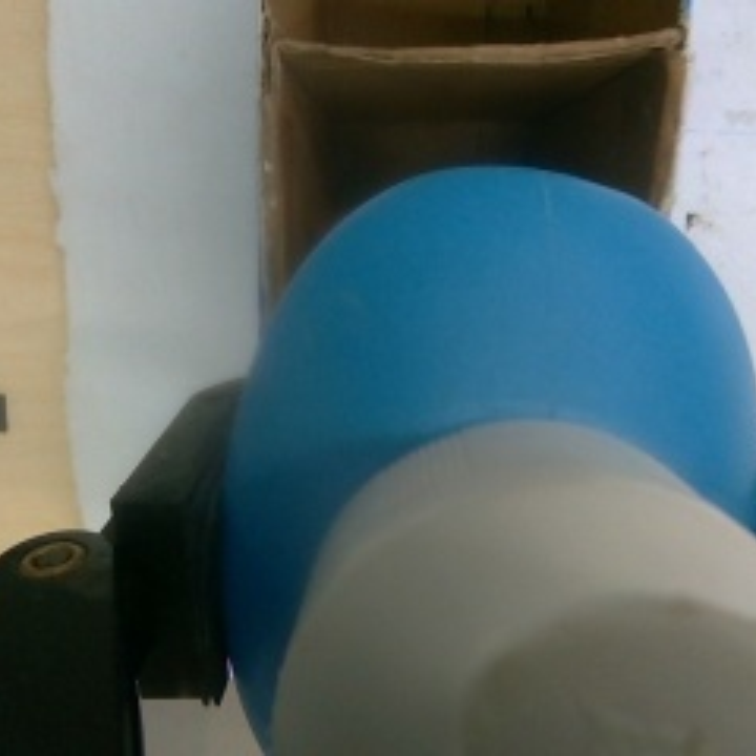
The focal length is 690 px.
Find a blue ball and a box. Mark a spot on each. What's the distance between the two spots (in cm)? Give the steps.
Blue ball: at (508, 338), depth ≈ 8.1 cm
Box: at (530, 58), depth ≈ 16.0 cm
Gap across the image ≈ 7.3 cm
Depth gap = 16.0 - 8.1 = 7.9 cm
Distance = √(gap across the image² + depth gap²) = √(7.3² + 7.9²) = 10.8 cm
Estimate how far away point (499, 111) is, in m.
0.280
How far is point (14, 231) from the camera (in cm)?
34.7
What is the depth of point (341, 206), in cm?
32.7
